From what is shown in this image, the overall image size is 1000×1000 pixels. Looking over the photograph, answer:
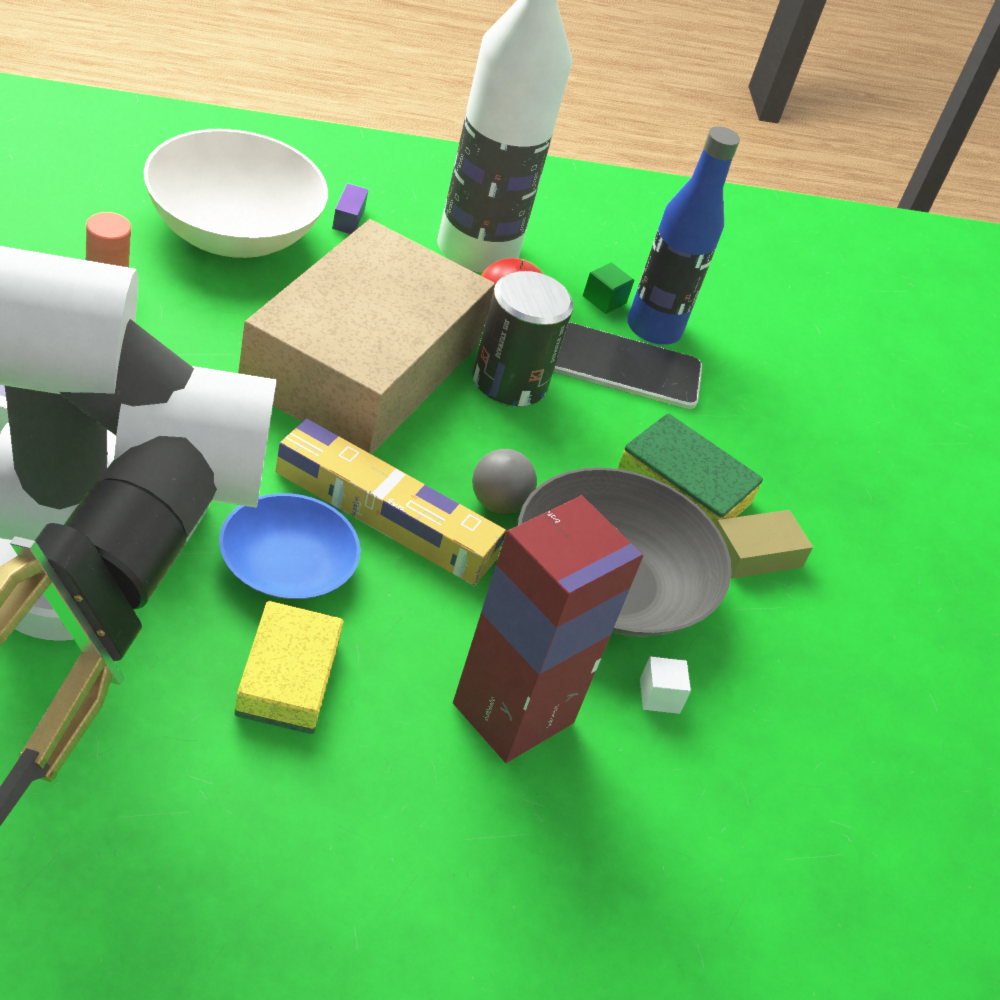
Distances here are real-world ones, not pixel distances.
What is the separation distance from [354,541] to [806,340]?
0.610 metres

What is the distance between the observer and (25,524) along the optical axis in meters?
1.095

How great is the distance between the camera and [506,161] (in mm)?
1506

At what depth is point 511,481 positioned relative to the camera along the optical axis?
1324mm

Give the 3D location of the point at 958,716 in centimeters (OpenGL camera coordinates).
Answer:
(38.8, -18.3, -131.2)

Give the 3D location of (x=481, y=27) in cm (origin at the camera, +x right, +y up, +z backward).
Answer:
(-4.0, 101.4, -332.6)

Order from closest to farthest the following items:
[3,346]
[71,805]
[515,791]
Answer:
[3,346]
[71,805]
[515,791]

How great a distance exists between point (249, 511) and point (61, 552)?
401mm

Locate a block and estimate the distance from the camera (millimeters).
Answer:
(350,208), 1588 millimeters

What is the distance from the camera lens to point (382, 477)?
131.2 centimetres

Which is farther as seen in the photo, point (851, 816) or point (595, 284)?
point (595, 284)

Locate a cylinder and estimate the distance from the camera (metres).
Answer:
(108, 239), 1.416 metres

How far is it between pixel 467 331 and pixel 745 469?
290 mm

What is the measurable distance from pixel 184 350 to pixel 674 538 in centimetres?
47.9

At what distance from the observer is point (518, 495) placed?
1330 millimetres

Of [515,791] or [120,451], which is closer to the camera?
[120,451]

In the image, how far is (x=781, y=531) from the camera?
4.543 ft

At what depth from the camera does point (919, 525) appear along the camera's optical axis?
1.472 metres

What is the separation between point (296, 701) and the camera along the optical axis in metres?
1.143
